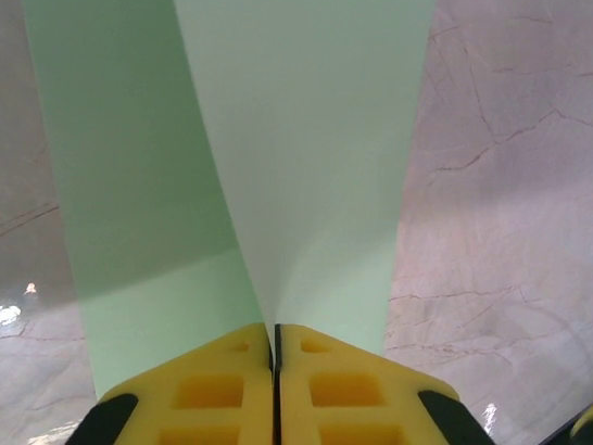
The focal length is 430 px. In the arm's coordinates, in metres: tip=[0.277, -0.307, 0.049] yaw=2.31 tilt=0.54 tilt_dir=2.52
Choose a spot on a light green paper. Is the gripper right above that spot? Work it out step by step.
Light green paper: at (163, 284)
Spot straight below the gripper: (217, 280)
Gap right in the picture ≈ -0.015 m
Gap up in the picture ≈ 0.004 m
Picture right, in the arm's axes = (cos(yaw), sin(yaw)) = (cos(2.31), sin(2.31)) = (-0.674, 0.739)
Picture up, in the arm's axes = (-sin(yaw), cos(yaw)) = (-0.739, -0.674)
Move = gap right × picture right + gap up × picture up = -0.015 × (-0.674, 0.739) + 0.004 × (-0.739, -0.674) = (0.007, -0.014) m
Target = tip + move = (0.277, -0.307) + (0.007, -0.014) = (0.284, -0.321) m
Length of the move = √(0.007² + (-0.014)²) = 0.016 m
Lined up (within 0.02 m)? 0.016 < 0.02, so yes
